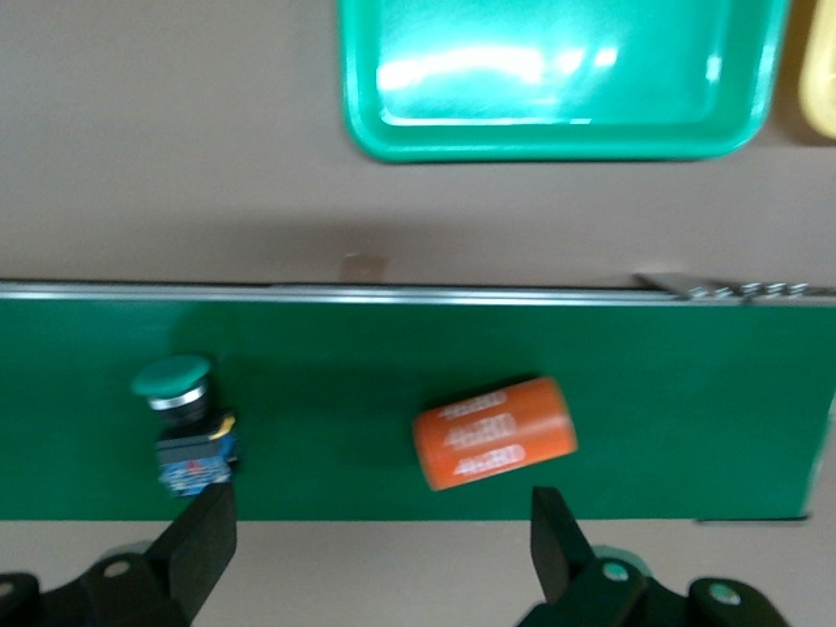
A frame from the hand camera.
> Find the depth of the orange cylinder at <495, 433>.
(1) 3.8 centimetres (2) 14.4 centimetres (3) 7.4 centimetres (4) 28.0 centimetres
4
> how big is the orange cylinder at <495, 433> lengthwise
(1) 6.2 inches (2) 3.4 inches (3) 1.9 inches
2
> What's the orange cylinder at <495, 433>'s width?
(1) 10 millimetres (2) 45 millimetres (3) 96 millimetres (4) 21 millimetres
2
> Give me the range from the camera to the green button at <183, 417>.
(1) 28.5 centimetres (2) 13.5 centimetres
1
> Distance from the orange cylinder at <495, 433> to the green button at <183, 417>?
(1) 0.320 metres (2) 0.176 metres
2
